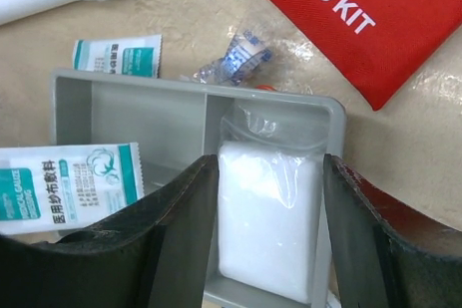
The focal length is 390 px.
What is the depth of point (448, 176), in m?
0.24
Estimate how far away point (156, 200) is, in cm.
9.6
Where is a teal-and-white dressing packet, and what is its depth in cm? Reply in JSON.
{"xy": [55, 185], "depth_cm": 23.9}
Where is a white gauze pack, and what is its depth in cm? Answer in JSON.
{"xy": [264, 220], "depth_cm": 24.2}
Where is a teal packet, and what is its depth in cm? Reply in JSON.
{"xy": [117, 55], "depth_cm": 34.3}
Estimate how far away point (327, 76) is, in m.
0.27
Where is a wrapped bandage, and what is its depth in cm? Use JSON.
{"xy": [239, 59], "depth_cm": 26.7}
